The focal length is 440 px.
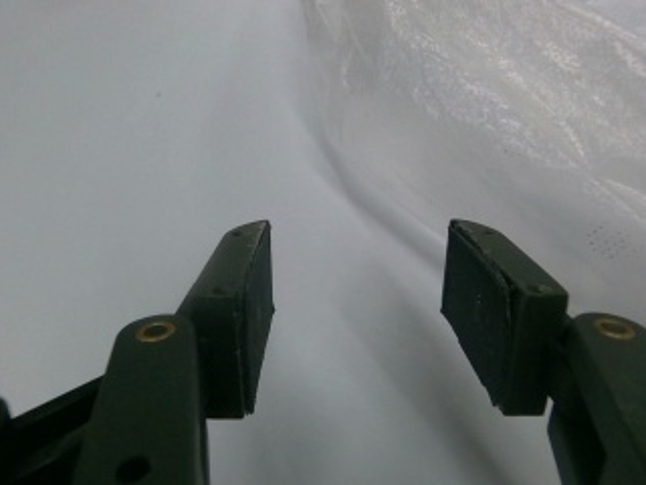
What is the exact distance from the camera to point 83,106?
226 mm

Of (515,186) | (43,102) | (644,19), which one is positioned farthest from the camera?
(43,102)

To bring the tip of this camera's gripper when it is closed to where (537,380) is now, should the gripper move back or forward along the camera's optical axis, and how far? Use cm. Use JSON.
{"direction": "back", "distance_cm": 3.4}

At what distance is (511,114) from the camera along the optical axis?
6.40 inches

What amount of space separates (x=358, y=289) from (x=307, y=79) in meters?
0.105

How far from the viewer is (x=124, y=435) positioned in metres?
0.051

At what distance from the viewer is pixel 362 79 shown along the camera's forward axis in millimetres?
188

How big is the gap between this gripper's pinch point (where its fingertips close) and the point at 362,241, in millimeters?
41

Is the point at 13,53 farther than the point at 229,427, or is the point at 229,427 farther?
the point at 13,53

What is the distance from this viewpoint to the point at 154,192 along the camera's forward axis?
0.185 m

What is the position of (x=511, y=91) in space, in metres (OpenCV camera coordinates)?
(0.073, -0.058, 0.167)

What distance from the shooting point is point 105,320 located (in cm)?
16.1

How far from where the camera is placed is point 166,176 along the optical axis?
0.617 feet

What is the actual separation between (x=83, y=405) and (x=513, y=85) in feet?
0.566

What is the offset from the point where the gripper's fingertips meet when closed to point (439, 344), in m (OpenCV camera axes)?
(0.023, 0.022, 0.017)

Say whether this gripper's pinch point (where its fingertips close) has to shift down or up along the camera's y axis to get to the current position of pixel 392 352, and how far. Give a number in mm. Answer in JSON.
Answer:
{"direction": "down", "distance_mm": 25}

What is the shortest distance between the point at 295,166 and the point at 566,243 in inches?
3.94

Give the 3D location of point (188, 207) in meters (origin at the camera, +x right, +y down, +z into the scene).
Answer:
(-0.054, -0.014, 0.177)

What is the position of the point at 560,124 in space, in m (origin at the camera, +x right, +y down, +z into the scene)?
(0.086, -0.043, 0.155)

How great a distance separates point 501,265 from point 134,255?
0.459ft

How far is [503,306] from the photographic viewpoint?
0.078 meters

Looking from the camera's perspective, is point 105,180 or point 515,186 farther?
point 105,180

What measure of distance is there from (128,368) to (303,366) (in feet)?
0.260

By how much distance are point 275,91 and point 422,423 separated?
14.9cm

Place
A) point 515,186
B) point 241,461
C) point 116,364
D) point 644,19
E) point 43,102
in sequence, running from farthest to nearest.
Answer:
point 43,102
point 644,19
point 515,186
point 241,461
point 116,364

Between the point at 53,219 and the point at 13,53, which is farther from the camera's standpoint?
the point at 13,53

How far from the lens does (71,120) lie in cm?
22.2
